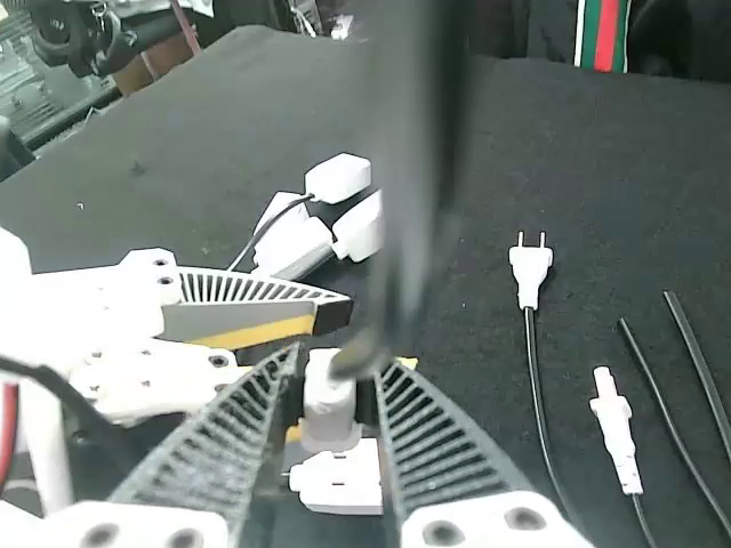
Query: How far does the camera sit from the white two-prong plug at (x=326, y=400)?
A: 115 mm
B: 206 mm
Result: A
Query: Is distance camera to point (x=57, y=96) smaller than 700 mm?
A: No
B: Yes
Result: A
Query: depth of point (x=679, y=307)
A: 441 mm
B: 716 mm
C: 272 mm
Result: C
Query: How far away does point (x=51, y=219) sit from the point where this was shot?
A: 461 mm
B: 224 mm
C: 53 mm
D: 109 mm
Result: A
